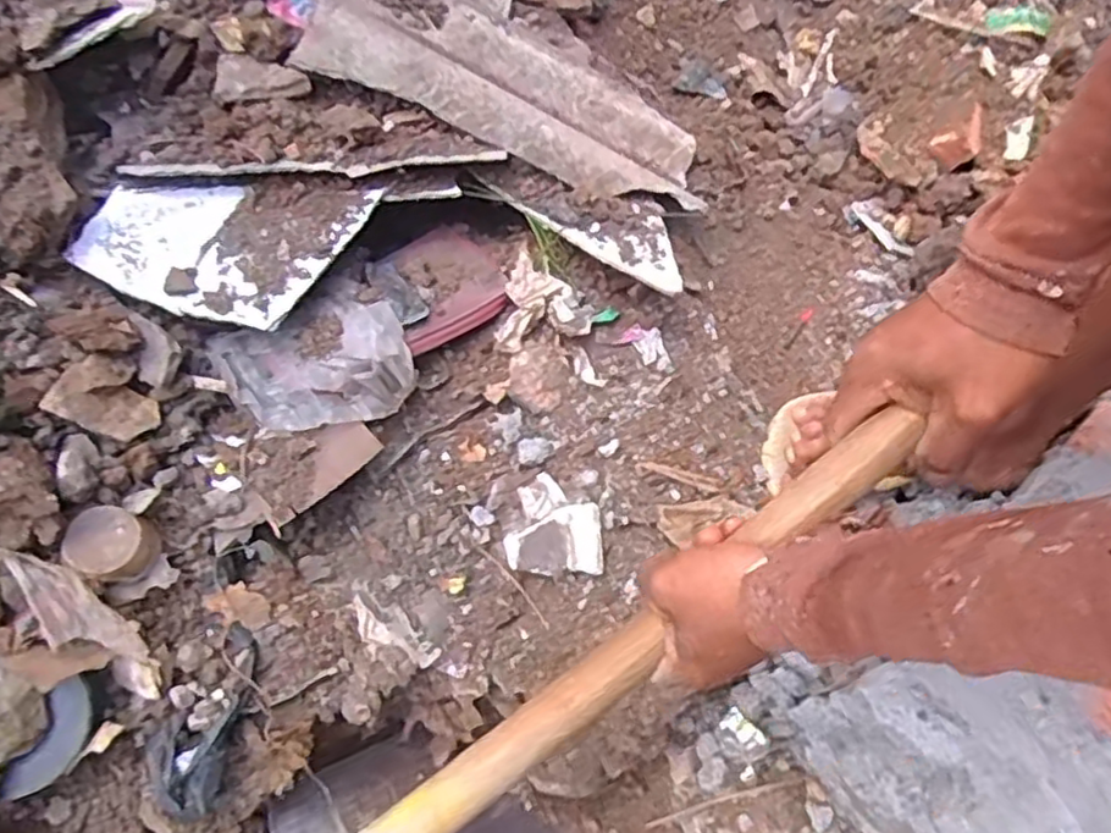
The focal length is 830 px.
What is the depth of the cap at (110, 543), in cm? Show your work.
Edges: (60, 543), (161, 543)
Actual span ≈ 6.2 cm
Span in pixels = 161 - 60 = 101 px
Distance from the camera = focal length * actual span / span in pixels = 830 * 6.2 / 101 = 51.0 cm
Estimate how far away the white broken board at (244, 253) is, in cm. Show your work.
Edges: (66, 259), (383, 191)
Actual span ≈ 22.3 cm
Span in pixels = sqrt((383 - 66)^2 + (259 - 191)^2) = 324 px
Distance from the camera = focal length * actual span / span in pixels = 830 * 22.3 / 324 = 57.1 cm
